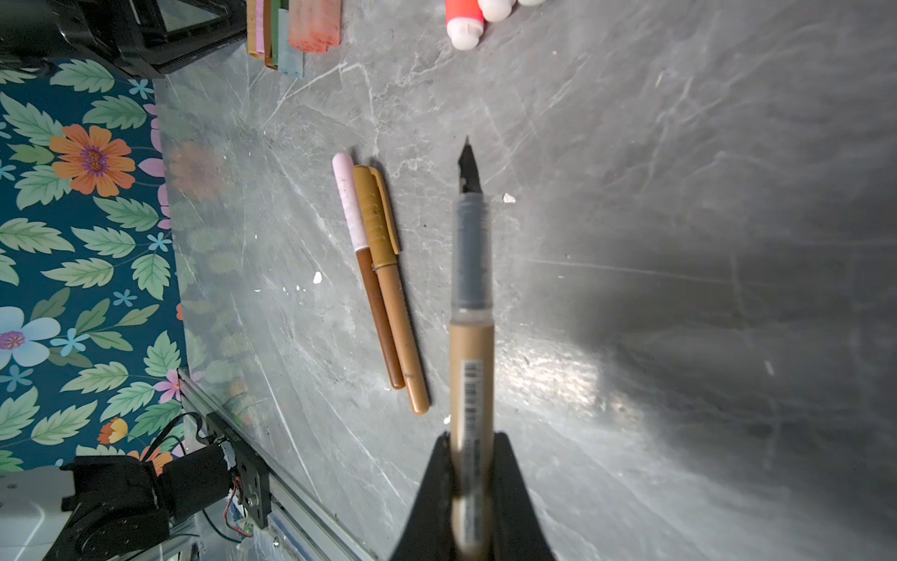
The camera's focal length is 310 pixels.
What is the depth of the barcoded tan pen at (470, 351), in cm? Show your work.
Actual size ~ 1.0 cm
Opposite edges: (449, 351), (493, 351)
Size in pixels = 493 - 449 = 44 px
Distance = focal length * actual size / size in pixels = 310 * 1.0 / 44 = 7.0 cm
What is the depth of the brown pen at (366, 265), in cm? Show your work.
Actual size ~ 13.8 cm
Opposite edges: (340, 153), (395, 388)
Size in pixels = sqrt((395 - 340)**2 + (388 - 153)**2) = 241 px
Distance = focal length * actual size / size in pixels = 310 * 13.8 / 241 = 17.8 cm
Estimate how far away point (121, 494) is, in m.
0.313
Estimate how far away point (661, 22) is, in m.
0.099
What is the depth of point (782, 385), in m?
0.090
